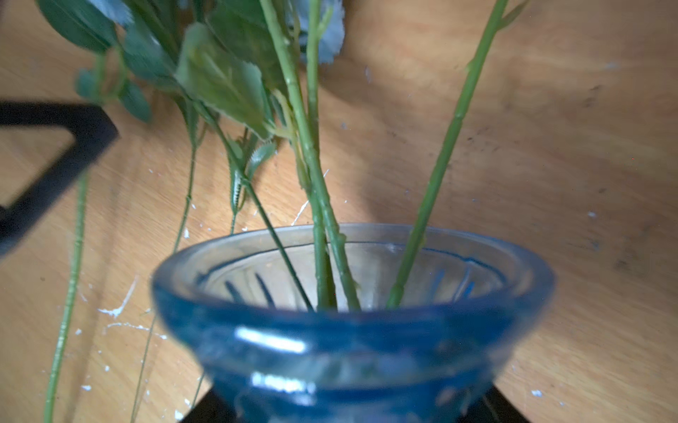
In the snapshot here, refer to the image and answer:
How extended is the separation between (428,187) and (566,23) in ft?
0.348

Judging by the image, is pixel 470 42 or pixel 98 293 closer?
pixel 470 42

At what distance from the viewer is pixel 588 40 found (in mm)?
122

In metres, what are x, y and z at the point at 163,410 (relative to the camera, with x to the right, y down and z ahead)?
(-0.139, 0.145, 0.183)

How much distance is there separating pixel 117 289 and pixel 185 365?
9.0 cm

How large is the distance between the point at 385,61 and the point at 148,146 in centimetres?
20.1

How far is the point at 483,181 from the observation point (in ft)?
0.433

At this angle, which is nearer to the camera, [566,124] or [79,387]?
[566,124]

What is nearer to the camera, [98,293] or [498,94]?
[498,94]

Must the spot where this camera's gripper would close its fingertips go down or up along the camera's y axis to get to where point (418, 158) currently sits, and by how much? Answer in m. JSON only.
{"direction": "up", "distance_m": 0.079}

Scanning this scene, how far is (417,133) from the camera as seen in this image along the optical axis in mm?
142

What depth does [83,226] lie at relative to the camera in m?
0.216

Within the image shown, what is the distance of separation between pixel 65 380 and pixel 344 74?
344 mm

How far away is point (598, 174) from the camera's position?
119 mm

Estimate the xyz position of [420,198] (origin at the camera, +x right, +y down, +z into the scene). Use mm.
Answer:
(46, -6, 140)

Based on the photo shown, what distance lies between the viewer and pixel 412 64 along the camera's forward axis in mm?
145

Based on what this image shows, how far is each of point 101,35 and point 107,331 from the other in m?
0.214

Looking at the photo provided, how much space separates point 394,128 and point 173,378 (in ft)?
0.778

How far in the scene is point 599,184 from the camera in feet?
0.388

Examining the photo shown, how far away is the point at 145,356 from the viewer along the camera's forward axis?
0.190 meters

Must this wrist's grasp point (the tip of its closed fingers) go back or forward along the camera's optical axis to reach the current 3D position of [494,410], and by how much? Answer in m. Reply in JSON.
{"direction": "back", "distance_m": 0.040}

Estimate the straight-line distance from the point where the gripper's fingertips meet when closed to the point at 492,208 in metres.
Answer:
0.102

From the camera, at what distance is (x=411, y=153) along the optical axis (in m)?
0.143

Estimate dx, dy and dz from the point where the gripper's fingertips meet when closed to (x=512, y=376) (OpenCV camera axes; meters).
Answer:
(0.088, 0.031, 0.029)

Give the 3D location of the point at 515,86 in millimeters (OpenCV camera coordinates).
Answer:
(95, -63, 130)
